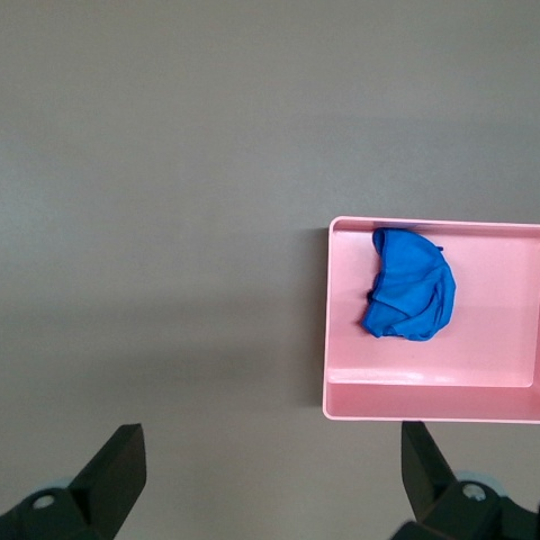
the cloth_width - 4.3 inches.
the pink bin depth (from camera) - 22.7 inches.
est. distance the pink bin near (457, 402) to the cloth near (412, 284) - 6.6 inches.
